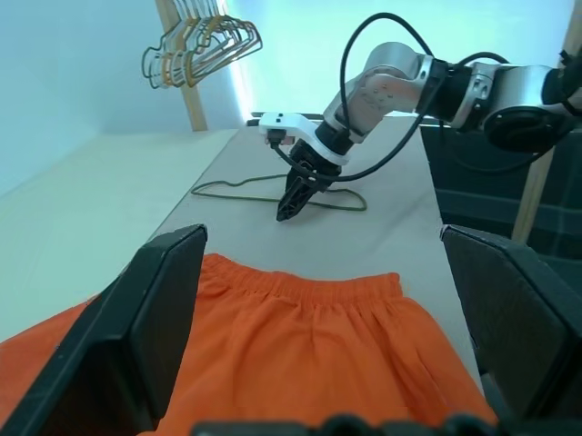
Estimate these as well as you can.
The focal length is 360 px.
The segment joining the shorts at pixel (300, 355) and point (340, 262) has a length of 13 cm.
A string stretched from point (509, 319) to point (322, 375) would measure 23 cm.
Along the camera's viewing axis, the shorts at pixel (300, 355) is 29 cm out.
